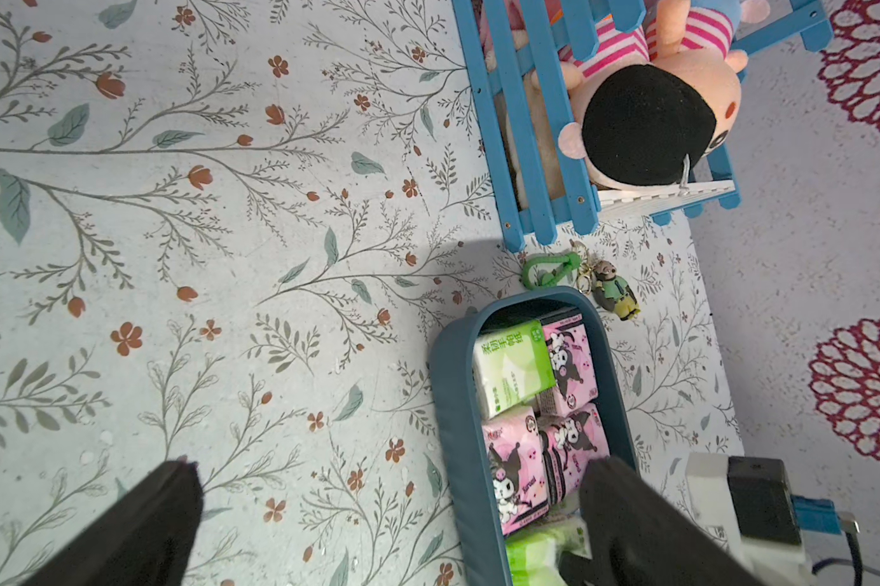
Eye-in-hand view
**Question:** I'd like the distance from the camera to the pink pack @ (510, 433). Tell me briefly.
**Answer:** Approximately 31.1 centimeters.

**Question:** 7 centimeters forward along the gripper axis — would that still leave it short of the dark teal storage box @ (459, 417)?
**Answer:** yes

**Question:** What is the lateral distance, with direction, from the gripper tips to the pink pack @ (510, 433)? Answer in a sentence.
**Answer:** I'd say 7.9 centimeters to the right.

